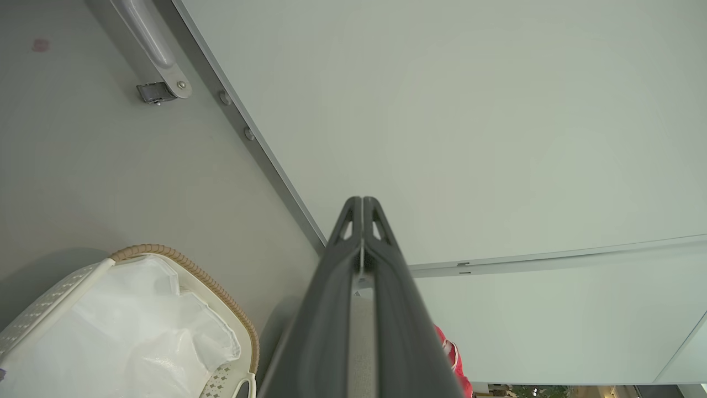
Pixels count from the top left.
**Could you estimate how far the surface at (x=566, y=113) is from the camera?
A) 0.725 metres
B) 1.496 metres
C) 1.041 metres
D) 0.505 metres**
D

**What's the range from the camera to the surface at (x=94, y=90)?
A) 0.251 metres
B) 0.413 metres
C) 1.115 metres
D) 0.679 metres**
B

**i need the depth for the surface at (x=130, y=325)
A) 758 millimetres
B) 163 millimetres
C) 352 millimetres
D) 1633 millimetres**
C

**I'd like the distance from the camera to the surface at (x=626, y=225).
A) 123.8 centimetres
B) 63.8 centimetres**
B

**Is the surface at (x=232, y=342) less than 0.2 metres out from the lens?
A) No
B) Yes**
A

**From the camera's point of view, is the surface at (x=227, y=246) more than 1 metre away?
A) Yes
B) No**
B

